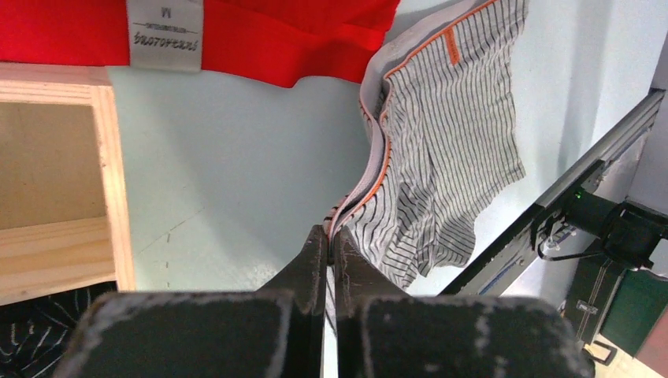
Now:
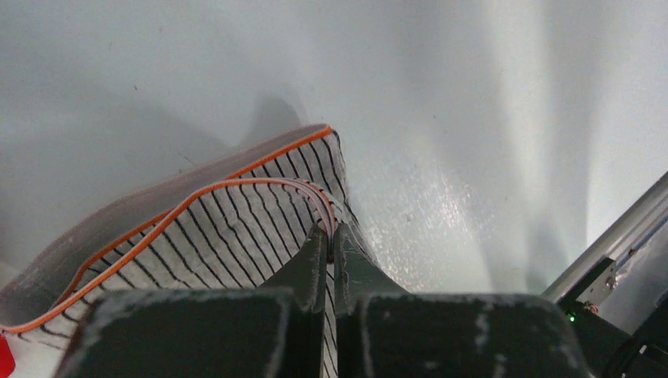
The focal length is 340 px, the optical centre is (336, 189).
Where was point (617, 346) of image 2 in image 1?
[606, 212]
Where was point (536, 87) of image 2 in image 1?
out of view
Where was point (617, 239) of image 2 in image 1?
[605, 148]
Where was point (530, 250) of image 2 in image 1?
[567, 131]
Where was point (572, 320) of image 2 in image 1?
[578, 198]
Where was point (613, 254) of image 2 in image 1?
[603, 157]
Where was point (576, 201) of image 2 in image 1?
[596, 102]
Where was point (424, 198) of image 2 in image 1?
[539, 58]
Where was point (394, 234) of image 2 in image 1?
[521, 78]
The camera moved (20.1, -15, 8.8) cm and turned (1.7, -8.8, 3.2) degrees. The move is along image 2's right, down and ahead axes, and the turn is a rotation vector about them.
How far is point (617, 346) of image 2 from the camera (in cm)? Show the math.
Same point in image 1: (606, 212)
Lens distortion: small
Without the rotation = (606, 212) rotated by (-1.7, 8.8, -3.2) degrees = (706, 207)
Parallax in y = 207 - 346 = -139 px
Pixels from centre = 207 - 189 = 18 px
Depth = (focal length * move down - pixels from centre * move ahead) / parallax = (340 * (-15) - 18 * 8.8) / (-139) = (-5100 - 158.4) / (-139) = -5258.4 / (-139) = 37.8 cm
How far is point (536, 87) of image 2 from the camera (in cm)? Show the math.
Same point in image 1: out of view, so can't triangulate
Estimated depth: about 25.4 cm
